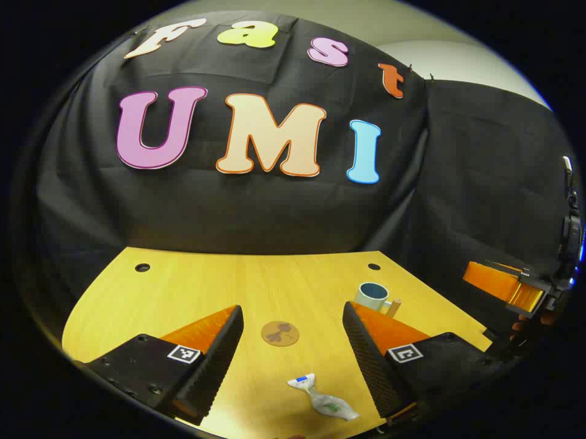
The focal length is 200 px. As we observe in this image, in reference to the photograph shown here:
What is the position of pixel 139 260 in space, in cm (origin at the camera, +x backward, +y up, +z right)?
(-44.7, -13.8, -46.9)

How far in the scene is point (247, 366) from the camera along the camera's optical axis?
235 mm

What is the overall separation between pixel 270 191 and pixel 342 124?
37.9 cm

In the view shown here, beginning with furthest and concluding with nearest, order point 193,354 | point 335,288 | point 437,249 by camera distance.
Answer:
1. point 437,249
2. point 335,288
3. point 193,354

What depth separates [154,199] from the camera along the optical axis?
48.5 cm

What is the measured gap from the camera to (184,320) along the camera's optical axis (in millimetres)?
304

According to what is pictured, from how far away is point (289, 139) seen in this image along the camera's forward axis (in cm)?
56.1

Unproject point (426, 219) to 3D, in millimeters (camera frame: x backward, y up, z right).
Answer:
(-780, 4, 642)

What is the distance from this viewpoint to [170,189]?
1.626ft

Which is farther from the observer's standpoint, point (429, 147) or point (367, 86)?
point (429, 147)

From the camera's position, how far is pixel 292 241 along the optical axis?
27.22 inches

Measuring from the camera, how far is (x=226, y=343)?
8.7 centimetres

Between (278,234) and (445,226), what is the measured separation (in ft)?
2.380

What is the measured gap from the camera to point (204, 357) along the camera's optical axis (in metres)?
0.063

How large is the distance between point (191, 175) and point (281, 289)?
44.7 centimetres

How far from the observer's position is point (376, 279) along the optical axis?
0.591 metres

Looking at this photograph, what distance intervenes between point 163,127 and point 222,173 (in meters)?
0.256

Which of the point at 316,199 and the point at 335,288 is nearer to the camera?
the point at 335,288

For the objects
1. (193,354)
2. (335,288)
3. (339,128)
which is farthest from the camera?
(339,128)

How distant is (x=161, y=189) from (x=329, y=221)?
0.583m

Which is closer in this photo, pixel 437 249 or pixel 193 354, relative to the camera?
pixel 193 354

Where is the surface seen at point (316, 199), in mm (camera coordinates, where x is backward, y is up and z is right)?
(-661, 80, 80)

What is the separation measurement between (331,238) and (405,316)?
423 mm
